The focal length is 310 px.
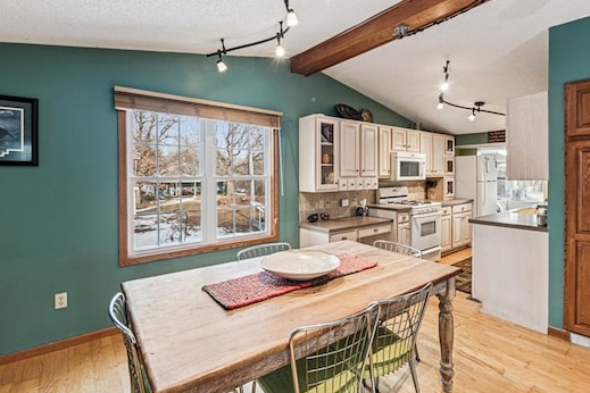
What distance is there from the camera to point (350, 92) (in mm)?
4488

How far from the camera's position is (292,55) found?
354cm

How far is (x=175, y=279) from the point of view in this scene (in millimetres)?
1839

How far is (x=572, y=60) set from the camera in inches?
94.1

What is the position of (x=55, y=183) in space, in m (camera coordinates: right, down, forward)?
(-1.90, -0.11, 2.51)

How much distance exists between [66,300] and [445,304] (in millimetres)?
2886

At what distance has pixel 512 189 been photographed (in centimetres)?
676

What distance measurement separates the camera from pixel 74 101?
2.54 meters

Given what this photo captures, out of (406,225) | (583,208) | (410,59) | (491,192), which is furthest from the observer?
(491,192)

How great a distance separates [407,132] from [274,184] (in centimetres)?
251

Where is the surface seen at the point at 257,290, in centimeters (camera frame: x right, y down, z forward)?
(-19, 49, 166)

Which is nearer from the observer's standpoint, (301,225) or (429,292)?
(429,292)

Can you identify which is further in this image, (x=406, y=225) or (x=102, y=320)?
(x=406, y=225)

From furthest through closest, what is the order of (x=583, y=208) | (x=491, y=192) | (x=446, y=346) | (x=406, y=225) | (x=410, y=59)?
(x=491, y=192) → (x=406, y=225) → (x=410, y=59) → (x=583, y=208) → (x=446, y=346)

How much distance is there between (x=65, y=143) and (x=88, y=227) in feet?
2.32

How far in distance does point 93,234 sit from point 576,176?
13.2 feet

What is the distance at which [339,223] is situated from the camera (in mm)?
3954

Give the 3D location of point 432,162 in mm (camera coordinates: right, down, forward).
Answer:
(2478, -610, 5410)

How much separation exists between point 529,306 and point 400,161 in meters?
2.50

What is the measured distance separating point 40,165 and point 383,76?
3716 millimetres

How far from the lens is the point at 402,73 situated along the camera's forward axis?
3.73 m

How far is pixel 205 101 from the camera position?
3.08m

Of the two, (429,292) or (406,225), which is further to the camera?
(406,225)
